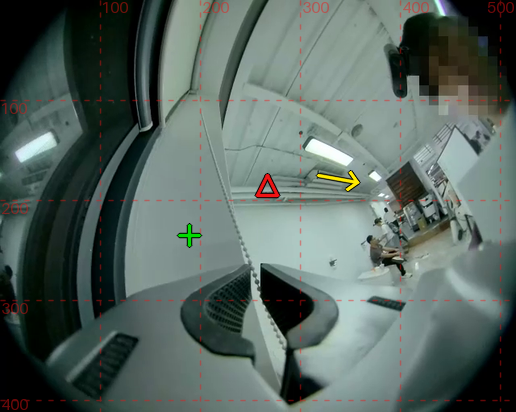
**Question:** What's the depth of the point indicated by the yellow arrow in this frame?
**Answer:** 3.20 metres.

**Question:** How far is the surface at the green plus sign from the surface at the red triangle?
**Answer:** 2.24 metres.

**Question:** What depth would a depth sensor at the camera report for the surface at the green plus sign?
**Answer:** 0.22 metres.

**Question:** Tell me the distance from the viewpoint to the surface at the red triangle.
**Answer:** 2.38 metres.

